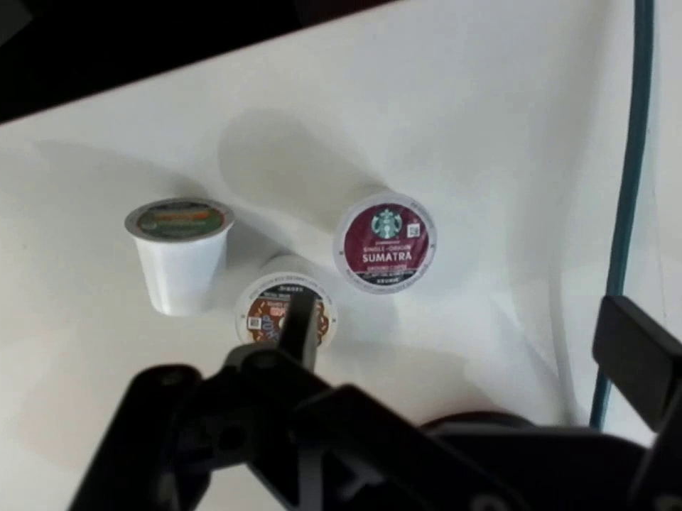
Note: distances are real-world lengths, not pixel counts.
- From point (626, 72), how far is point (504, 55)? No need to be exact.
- The direct distance between point (626, 72) and point (504, 55) works out to 7cm.
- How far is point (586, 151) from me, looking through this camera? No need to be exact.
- Point (586, 151) lies at roughly 29cm from the camera.
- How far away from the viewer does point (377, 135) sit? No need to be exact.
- Looking through the camera, point (377, 135) is about 28cm away.
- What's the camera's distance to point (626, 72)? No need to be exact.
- From where the picture was taken, point (626, 72) is about 28cm away.
